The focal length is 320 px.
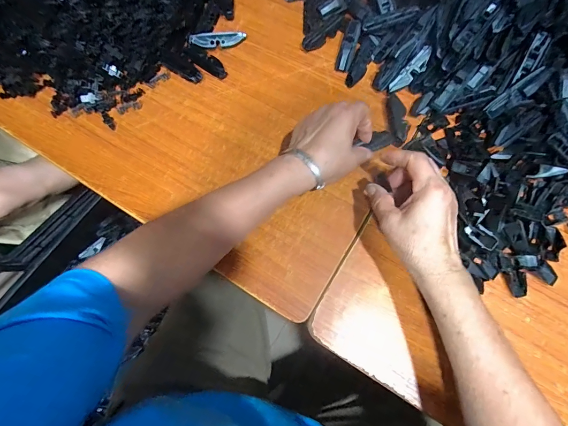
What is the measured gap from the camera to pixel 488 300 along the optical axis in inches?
14.20

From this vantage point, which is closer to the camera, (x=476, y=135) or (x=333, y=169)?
(x=333, y=169)

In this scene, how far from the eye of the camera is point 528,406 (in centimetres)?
24.1

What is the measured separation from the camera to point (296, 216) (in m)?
0.40

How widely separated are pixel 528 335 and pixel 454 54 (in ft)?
1.12

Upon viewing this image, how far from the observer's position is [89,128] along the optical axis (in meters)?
0.46

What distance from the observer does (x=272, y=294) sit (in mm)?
373

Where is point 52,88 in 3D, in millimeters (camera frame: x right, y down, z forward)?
(-350, -188, 482)

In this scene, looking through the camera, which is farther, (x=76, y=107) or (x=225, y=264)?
(x=76, y=107)

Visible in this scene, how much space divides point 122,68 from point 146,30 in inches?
2.55

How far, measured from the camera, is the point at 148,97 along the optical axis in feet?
1.54

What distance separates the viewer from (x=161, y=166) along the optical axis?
43.4 cm

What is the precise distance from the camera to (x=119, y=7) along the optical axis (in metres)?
0.44

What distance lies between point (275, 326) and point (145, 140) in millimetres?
687

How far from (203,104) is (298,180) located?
0.747ft

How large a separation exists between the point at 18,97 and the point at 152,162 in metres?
0.24

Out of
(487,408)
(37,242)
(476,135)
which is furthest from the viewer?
(37,242)

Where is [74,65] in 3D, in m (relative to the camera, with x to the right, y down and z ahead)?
(-0.301, -0.212, 0.457)

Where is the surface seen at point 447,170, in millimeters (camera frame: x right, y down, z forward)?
(207, -54, 402)

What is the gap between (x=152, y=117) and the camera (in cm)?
45.8

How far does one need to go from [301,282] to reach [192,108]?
0.957ft

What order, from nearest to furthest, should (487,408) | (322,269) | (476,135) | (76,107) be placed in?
(487,408)
(322,269)
(476,135)
(76,107)

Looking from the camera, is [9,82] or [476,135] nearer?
[476,135]
